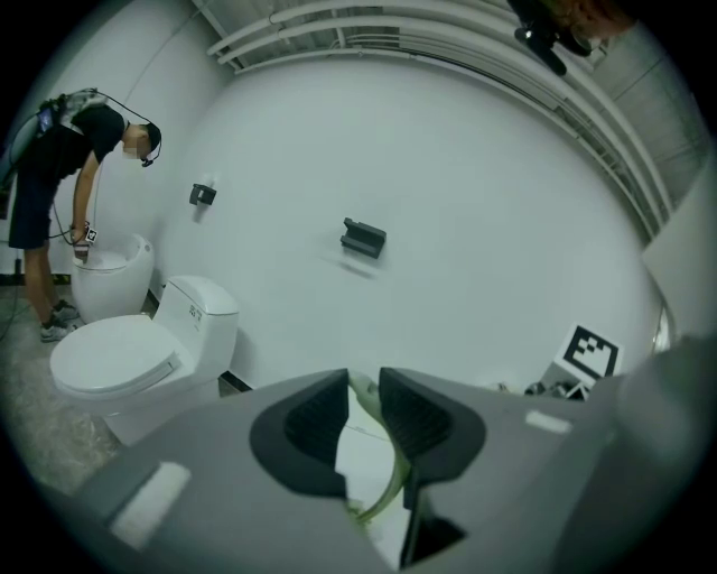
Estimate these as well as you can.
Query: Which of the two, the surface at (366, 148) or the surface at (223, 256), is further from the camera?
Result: The surface at (223, 256).
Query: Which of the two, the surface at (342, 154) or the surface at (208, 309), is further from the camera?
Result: The surface at (342, 154).
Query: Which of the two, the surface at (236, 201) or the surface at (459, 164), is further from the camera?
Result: The surface at (236, 201).
